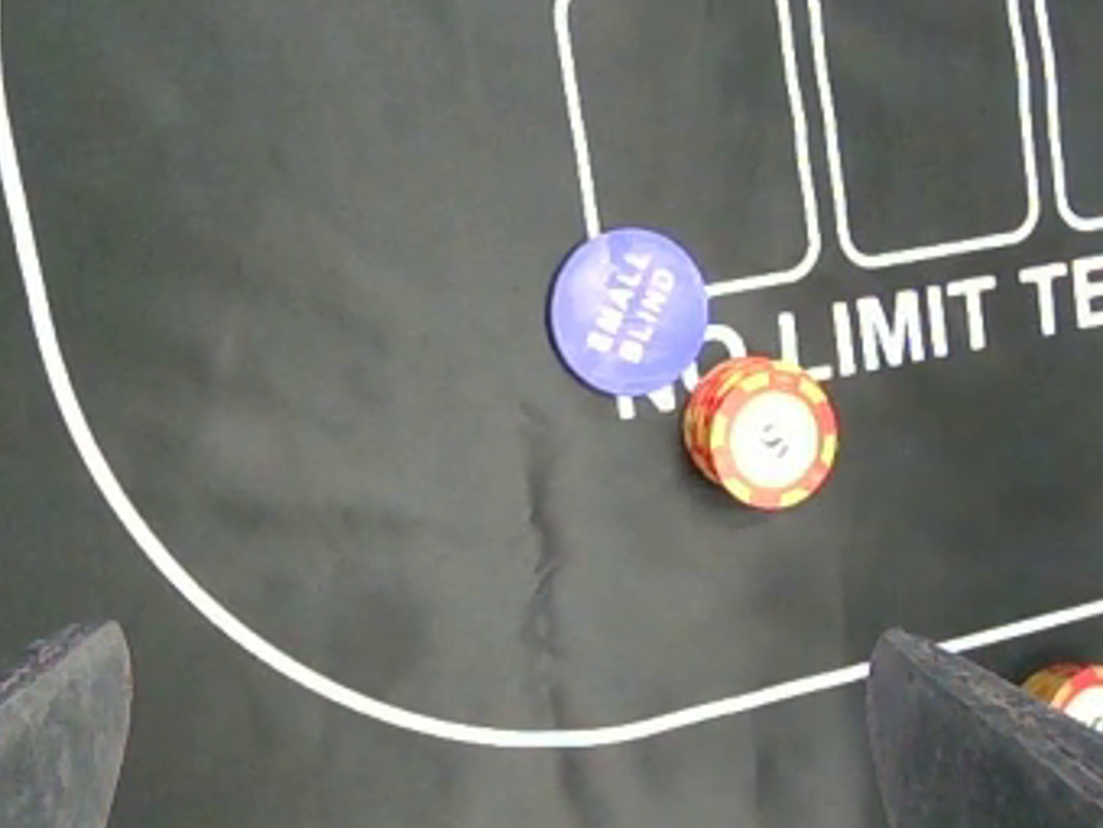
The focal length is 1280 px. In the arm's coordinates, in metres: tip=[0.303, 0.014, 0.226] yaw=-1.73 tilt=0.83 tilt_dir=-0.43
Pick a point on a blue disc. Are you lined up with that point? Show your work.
Blue disc: at (634, 297)
Spot straight below the gripper: (293, 508)
Gap right in the picture ≈ 0.097 m
Gap up in the picture ≈ 0.059 m
Picture right, in the arm's axes = (cos(yaw), sin(yaw)) = (cos(-1.73), sin(-1.73)) = (-0.159, -0.987)
Picture up, in the arm's axes = (-sin(yaw), cos(yaw)) = (0.987, -0.159)
Move = gap right × picture right + gap up × picture up = 0.097 × (-0.159, -0.987) + 0.059 × (0.987, -0.159) = (0.043, -0.105) m
Goal = tip + move = (0.303, 0.014) + (0.043, -0.105) = (0.346, -0.091) m
Length of the move = √(0.043² + (-0.105)²) = 0.113 m
Lined up (within 0.02 m)? 0.113 ≥ 0.02, so no
